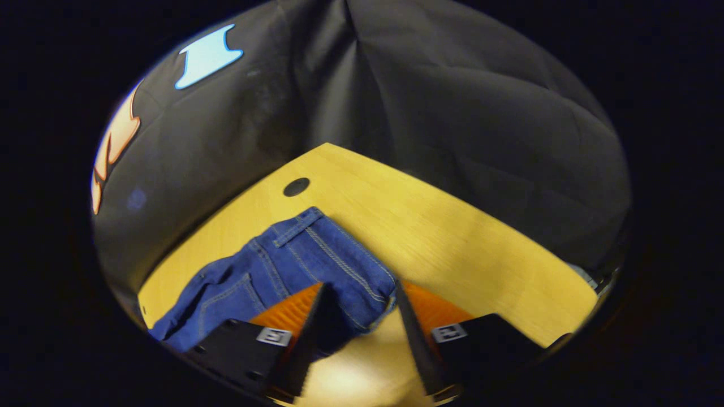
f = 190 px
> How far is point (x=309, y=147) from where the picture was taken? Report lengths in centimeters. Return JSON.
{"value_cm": 42.4}
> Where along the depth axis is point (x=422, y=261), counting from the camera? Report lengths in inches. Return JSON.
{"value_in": 7.1}
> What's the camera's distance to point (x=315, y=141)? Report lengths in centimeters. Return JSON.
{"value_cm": 42.5}
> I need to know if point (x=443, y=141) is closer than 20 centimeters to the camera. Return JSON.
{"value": false}
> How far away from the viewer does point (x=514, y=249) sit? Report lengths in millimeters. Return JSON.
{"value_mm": 160}
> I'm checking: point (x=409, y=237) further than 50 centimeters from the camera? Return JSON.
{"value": false}
